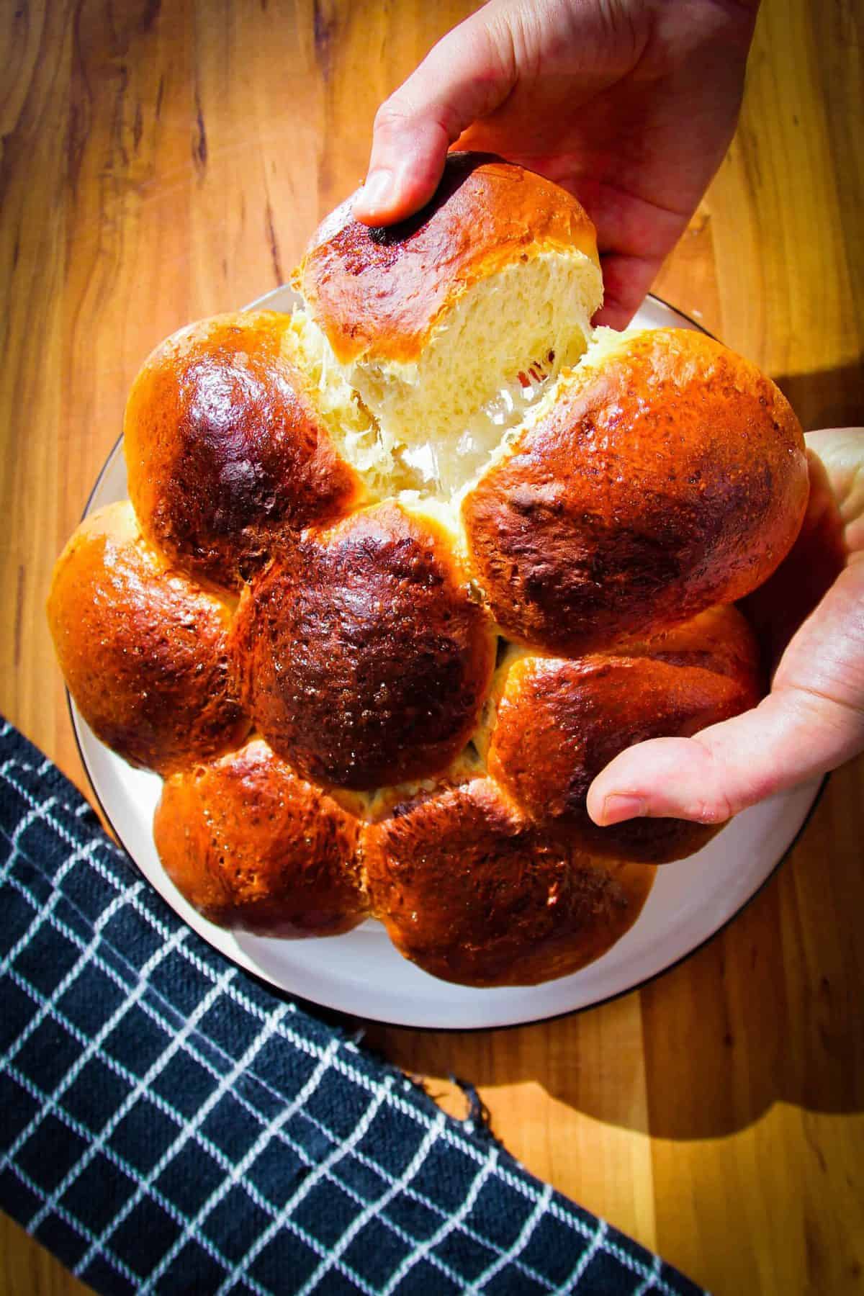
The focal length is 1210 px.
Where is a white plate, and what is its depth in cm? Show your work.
Position in the image: (372, 952)
Edges: (108, 816), (719, 926)
Size in the image = sqrt((719 - 108)^2 + (926 - 816)^2) = 621 px
True size: about 22.0 cm
Distance from the camera = focal length * true size / size in the image = 1210 * 22.0 / 621 = 42.9 cm
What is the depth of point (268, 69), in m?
0.511
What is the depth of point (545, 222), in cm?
32.7
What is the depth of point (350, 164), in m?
0.502
